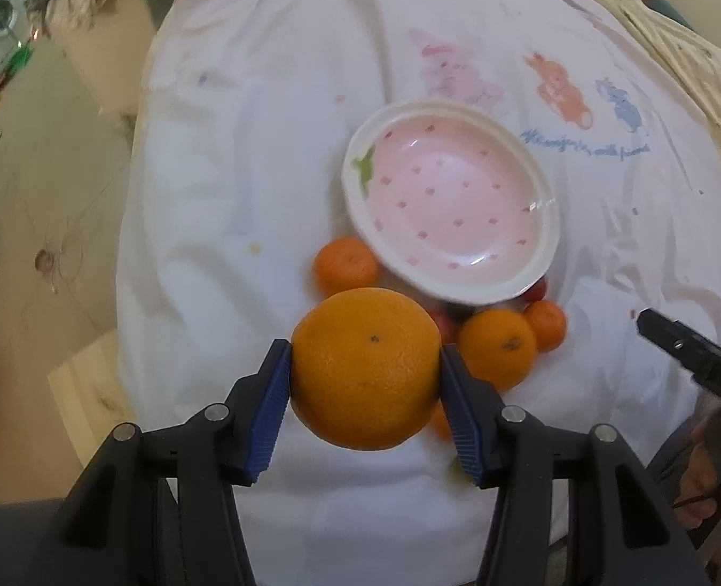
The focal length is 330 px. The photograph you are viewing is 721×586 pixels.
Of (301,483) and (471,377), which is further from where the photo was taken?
(301,483)

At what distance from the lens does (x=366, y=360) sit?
0.103m

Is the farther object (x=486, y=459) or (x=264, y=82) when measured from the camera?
(x=264, y=82)

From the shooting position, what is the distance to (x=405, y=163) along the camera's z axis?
0.912 ft

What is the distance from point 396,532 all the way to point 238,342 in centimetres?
17.4

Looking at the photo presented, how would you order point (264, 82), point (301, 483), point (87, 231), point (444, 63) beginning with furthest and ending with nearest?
1. point (87, 231)
2. point (444, 63)
3. point (264, 82)
4. point (301, 483)

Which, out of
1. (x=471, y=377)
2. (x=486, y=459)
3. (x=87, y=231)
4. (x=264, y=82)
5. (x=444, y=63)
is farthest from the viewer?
(x=87, y=231)

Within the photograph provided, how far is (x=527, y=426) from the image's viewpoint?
71mm

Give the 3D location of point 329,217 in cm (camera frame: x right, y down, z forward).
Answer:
(-2.4, -5.7, 24.5)

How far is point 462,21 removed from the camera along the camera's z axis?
1.114 ft

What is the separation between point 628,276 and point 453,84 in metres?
0.297

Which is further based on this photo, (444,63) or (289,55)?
(444,63)

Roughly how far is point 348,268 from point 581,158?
0.322 meters

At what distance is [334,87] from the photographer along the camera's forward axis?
27.5cm

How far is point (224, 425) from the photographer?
74mm

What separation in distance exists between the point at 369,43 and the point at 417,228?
0.235 meters

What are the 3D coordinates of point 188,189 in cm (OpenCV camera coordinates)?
(-13.1, -7.6, 21.6)

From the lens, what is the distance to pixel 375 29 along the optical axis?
0.297 meters

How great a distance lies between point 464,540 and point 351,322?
21.5 cm

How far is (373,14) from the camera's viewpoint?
29.5cm

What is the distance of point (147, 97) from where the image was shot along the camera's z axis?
0.854 feet

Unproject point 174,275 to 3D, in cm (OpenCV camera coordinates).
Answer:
(-12.9, -1.0, 20.4)

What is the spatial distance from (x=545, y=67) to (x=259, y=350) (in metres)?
0.510
